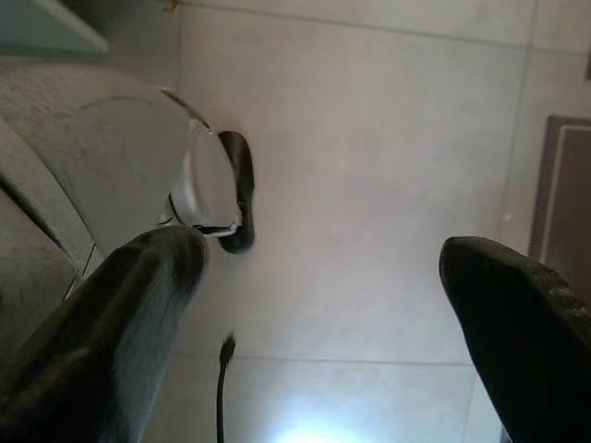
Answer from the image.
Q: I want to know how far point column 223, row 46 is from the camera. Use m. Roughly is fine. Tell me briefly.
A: In this image, the depth of point column 223, row 46 is roughly 0.59 meters.
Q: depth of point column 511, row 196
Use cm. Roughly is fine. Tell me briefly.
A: Measured from the camera, point column 511, row 196 is 68 centimeters away.
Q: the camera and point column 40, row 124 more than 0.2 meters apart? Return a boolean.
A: false
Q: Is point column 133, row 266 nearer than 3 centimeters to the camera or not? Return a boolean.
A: false
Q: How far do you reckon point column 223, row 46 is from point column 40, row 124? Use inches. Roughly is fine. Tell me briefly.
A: Point column 223, row 46 and point column 40, row 124 sit about 21 inches from each other.
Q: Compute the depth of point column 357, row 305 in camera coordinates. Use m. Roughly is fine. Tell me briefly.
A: Point column 357, row 305 lies at roughly 0.69 meters from the camera.
